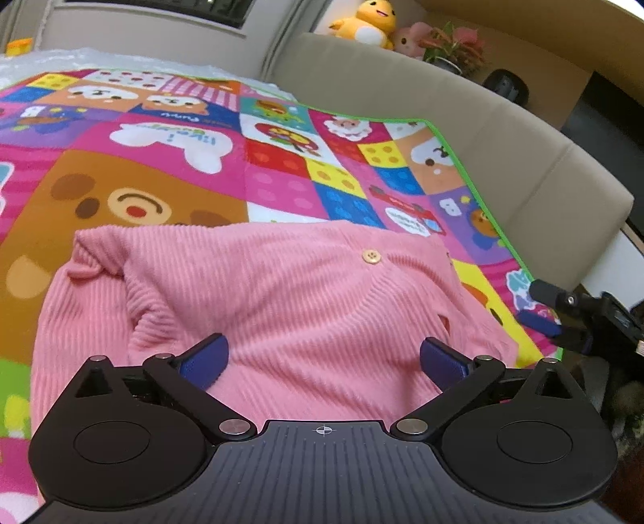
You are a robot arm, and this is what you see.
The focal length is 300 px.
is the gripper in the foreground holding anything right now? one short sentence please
no, its jaws are open and nothing is gripped between them.
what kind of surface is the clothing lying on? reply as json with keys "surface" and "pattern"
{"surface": "mat", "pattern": "colourful cartoon animals and patches"}
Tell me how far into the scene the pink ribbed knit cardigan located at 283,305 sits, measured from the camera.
It's roughly 0.153 meters from the lens.
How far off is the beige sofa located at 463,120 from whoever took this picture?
Looks like 0.580 meters.
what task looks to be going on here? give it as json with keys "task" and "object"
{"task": "probably folding or handling clothing", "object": "pink ribbed garment"}
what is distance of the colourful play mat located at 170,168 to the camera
Roughly 0.234 meters.
